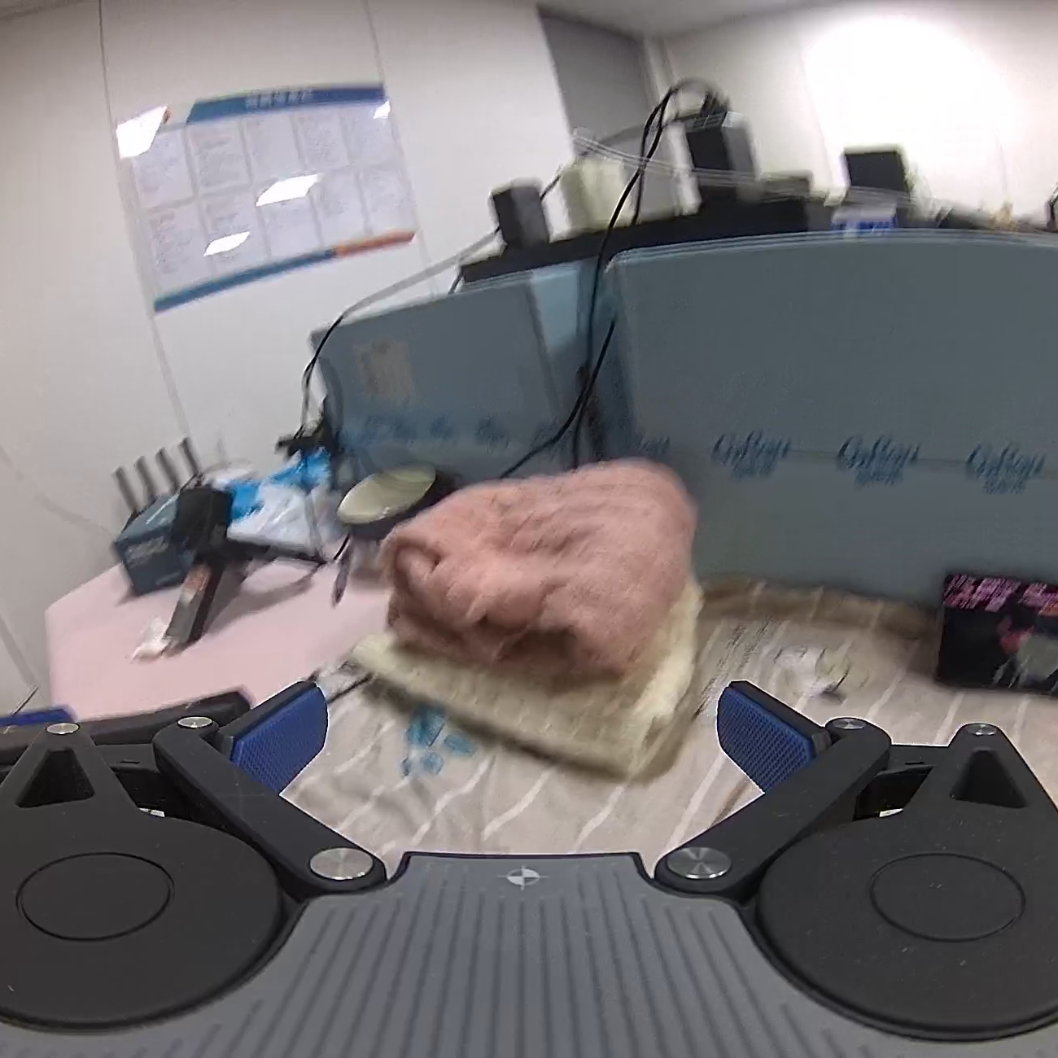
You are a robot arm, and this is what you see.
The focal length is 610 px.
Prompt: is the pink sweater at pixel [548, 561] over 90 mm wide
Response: Yes.

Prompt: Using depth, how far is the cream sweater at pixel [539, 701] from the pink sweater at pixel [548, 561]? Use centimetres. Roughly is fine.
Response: 9 cm.

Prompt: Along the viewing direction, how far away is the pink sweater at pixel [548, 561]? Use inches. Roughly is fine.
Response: 15 in.

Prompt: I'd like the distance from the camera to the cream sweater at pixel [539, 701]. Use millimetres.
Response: 361 mm.

